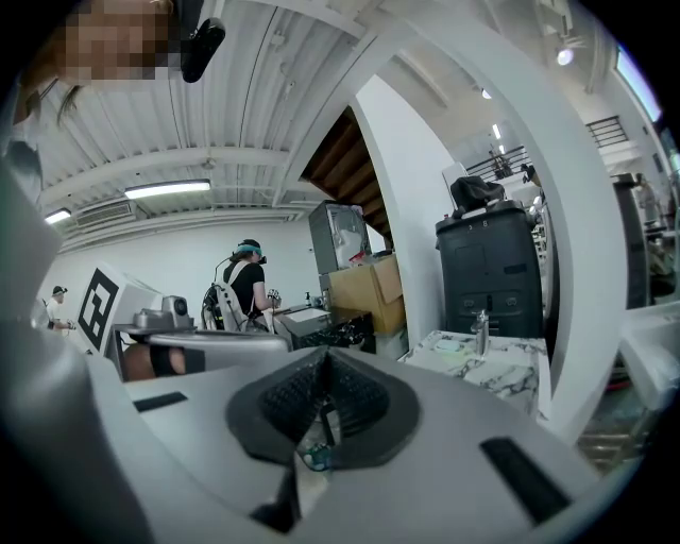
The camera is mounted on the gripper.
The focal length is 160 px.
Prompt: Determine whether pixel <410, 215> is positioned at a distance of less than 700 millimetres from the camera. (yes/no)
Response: no

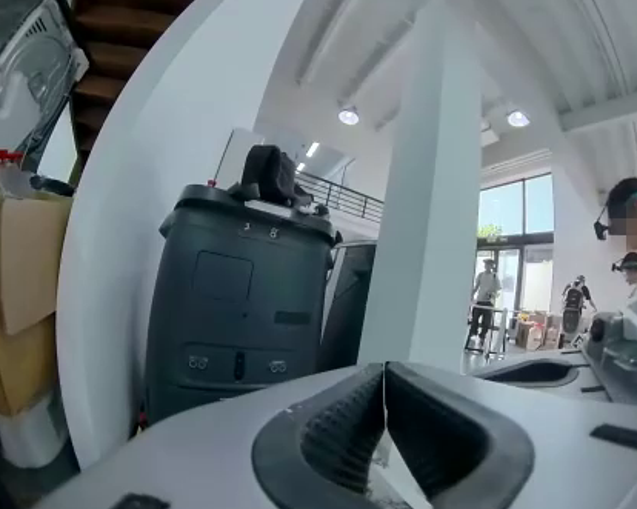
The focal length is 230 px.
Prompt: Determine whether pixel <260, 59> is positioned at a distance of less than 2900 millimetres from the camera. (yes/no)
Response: yes

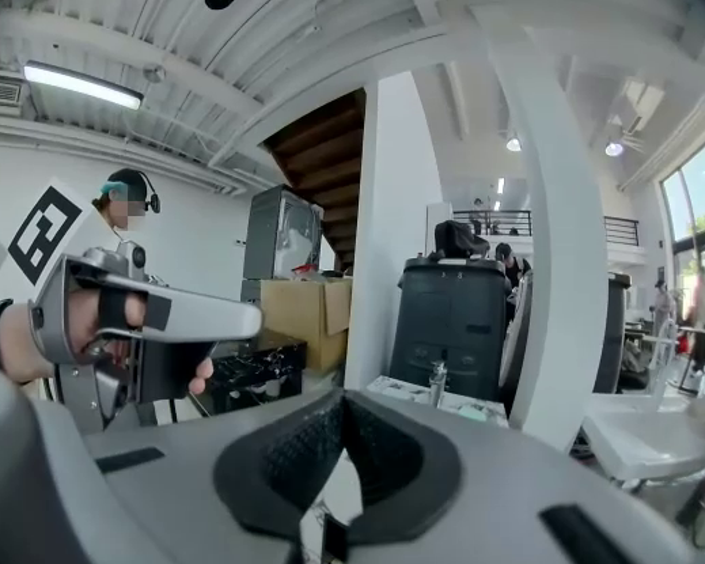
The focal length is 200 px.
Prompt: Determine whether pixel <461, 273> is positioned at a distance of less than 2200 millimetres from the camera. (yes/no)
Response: yes

